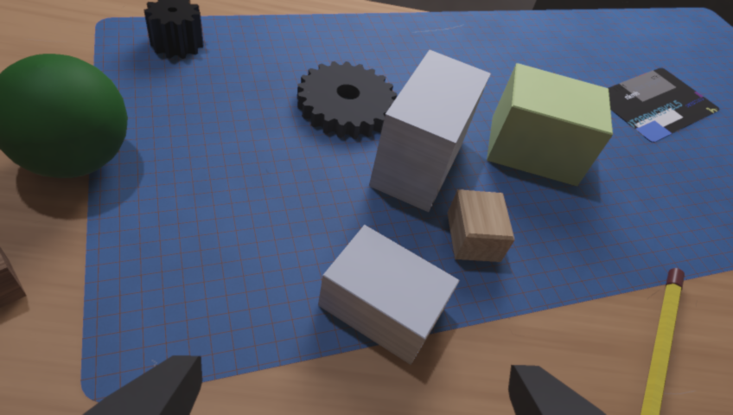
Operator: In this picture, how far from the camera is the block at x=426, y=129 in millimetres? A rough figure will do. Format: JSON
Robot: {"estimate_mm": 242}
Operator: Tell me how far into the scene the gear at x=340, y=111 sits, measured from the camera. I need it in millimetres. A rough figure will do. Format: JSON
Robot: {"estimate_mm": 304}
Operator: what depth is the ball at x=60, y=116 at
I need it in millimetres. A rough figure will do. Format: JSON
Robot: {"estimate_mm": 219}
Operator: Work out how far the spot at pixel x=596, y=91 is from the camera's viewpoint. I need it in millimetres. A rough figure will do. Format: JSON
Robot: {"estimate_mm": 299}
